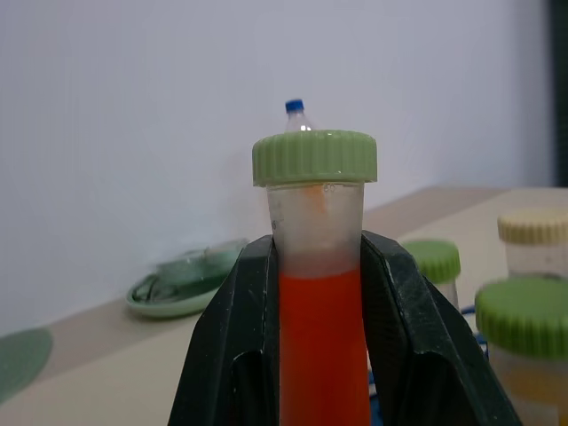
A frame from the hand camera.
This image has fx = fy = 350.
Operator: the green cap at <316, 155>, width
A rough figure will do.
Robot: 1 cm
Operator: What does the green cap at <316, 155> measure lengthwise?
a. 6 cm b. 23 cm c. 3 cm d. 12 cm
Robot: c
